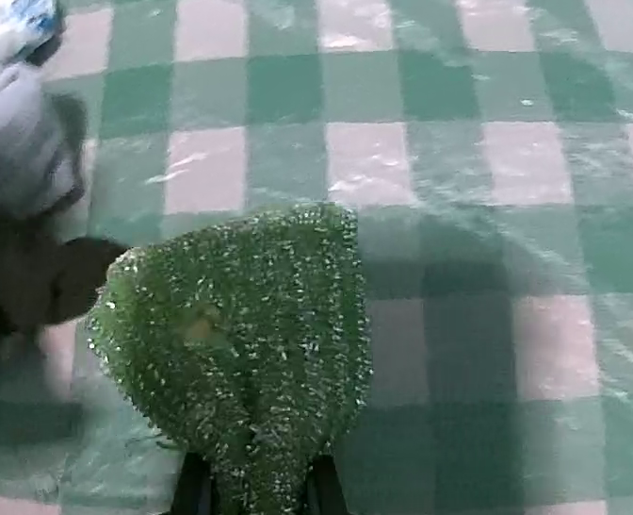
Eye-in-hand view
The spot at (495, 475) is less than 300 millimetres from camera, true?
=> yes
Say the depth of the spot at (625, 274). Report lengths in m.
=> roughly 0.186 metres
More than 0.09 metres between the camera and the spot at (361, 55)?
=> yes
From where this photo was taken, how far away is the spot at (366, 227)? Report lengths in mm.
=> roughly 199 millimetres
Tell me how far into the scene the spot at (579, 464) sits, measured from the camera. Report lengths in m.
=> roughly 0.165 metres
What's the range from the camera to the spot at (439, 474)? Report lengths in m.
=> roughly 0.167 metres
